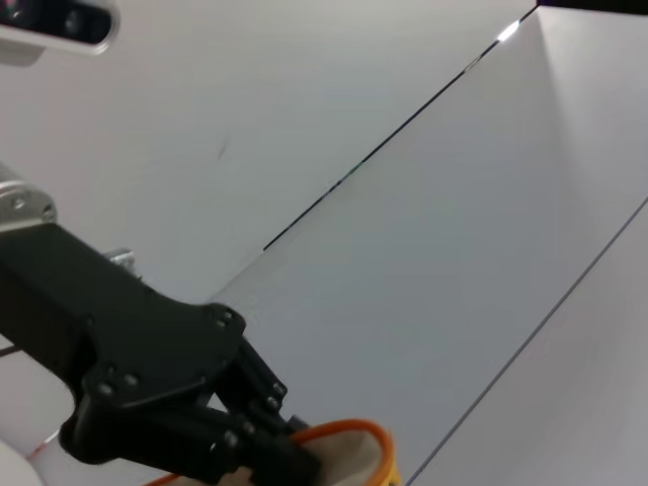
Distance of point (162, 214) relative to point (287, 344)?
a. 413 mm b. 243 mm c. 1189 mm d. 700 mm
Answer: b
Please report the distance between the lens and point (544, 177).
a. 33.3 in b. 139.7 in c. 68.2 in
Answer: a
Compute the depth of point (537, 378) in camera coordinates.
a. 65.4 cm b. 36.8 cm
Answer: a
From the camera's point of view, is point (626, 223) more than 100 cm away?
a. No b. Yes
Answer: a
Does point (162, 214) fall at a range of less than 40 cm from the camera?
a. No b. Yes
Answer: a
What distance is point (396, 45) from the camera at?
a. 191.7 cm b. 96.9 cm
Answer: b
